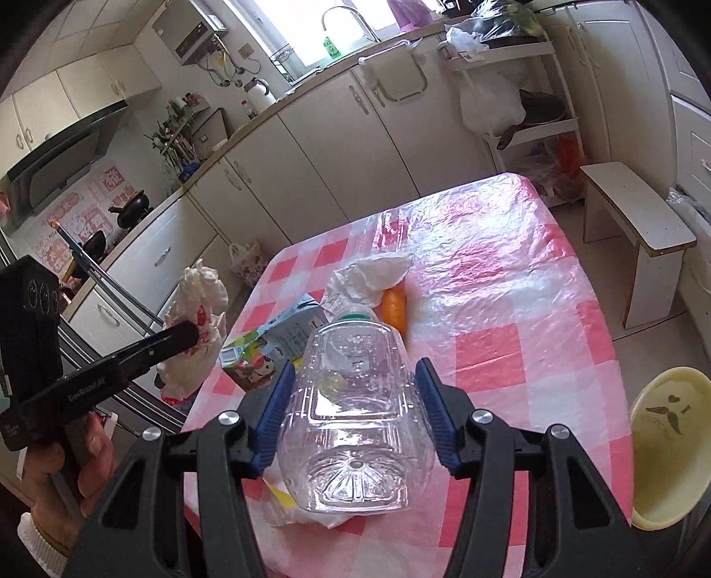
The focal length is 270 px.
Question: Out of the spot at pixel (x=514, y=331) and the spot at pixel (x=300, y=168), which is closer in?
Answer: the spot at pixel (x=514, y=331)

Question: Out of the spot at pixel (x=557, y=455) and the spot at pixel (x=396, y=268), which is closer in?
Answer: the spot at pixel (x=557, y=455)

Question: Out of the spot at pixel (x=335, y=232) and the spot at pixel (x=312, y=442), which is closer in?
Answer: the spot at pixel (x=312, y=442)

